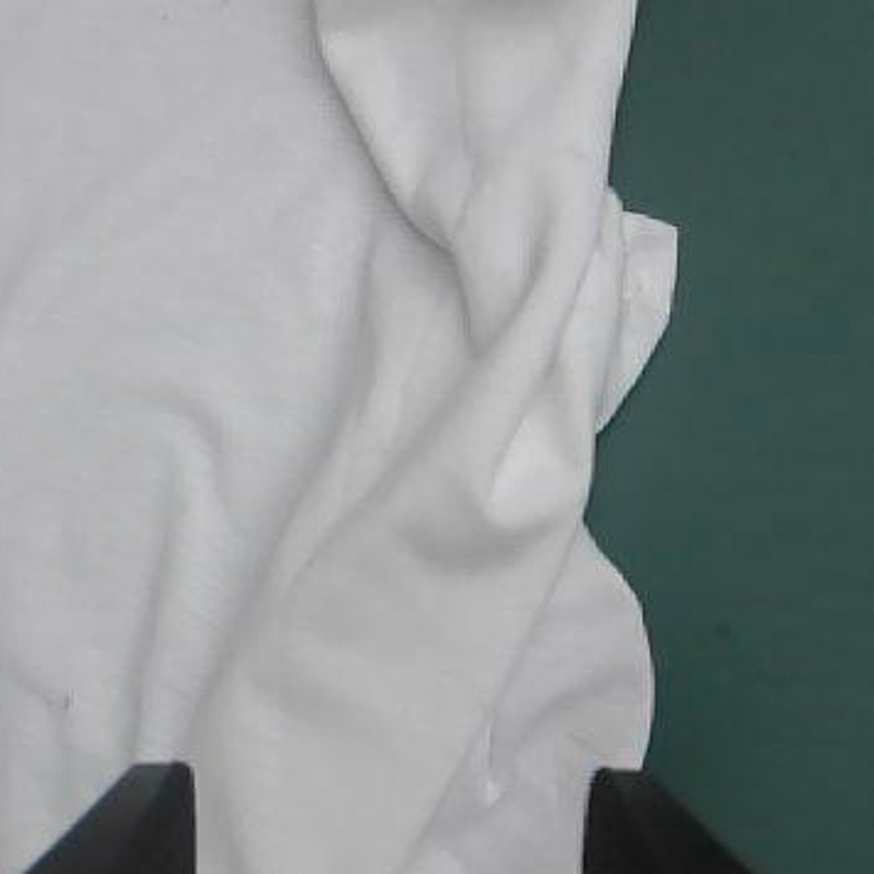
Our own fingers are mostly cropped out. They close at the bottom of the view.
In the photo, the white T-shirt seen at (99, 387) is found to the left of the gripper.
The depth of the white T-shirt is 33 cm.
